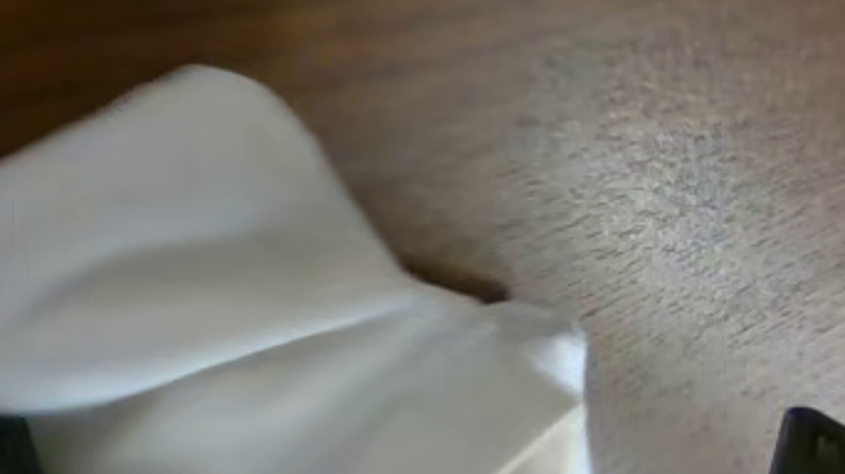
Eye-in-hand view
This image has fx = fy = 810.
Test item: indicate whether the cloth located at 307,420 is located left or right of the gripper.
Left

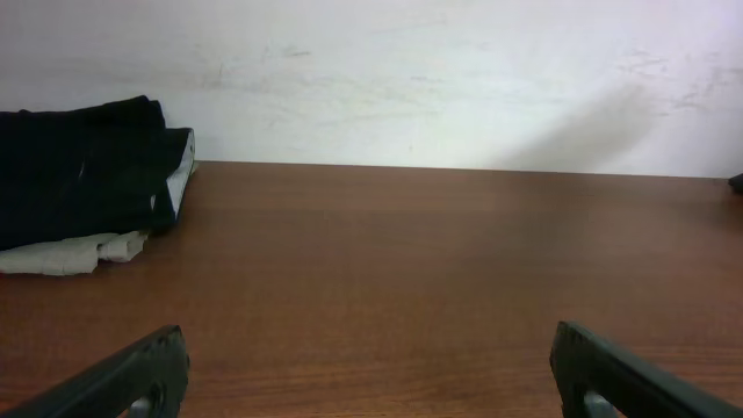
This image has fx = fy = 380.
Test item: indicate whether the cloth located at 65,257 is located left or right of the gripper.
Left

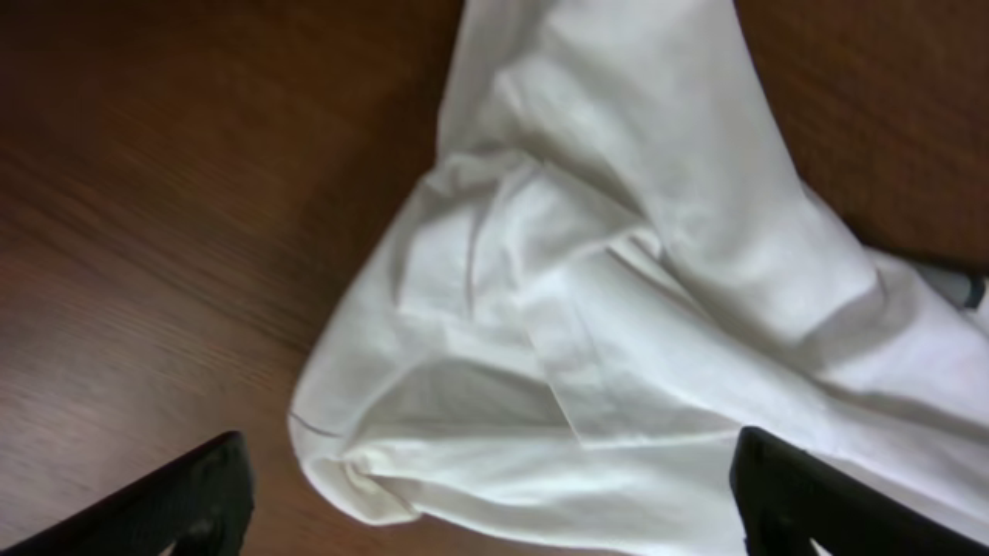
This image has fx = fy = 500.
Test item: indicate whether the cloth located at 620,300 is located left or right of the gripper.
Right

